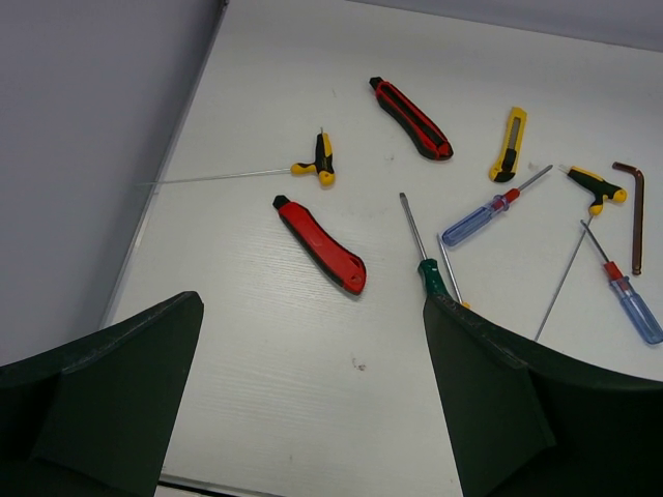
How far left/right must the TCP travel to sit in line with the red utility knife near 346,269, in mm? 26 millimetres right
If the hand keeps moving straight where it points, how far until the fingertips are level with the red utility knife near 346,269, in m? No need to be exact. 0.20 metres
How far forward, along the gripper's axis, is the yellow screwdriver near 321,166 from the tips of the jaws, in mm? 332 millimetres
